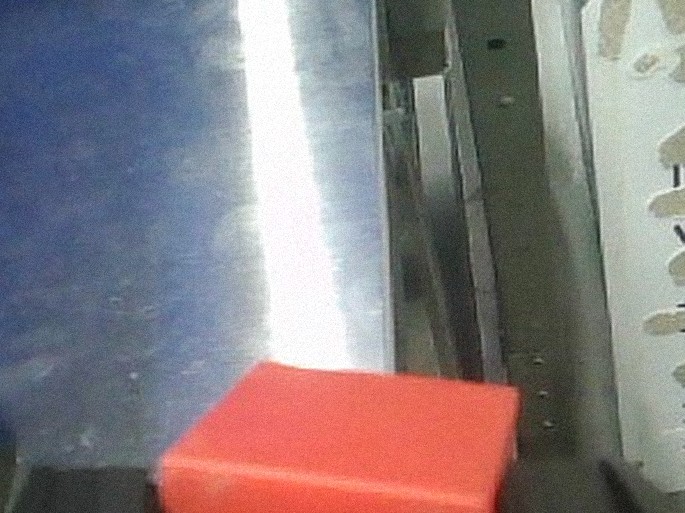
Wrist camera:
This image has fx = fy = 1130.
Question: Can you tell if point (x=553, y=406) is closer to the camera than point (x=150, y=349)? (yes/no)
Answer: No

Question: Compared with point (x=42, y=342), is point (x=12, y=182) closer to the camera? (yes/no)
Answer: No

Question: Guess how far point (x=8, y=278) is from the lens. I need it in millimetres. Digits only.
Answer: 401

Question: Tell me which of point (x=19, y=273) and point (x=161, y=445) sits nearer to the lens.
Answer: point (x=161, y=445)

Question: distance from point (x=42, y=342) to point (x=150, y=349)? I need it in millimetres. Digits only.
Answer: 40

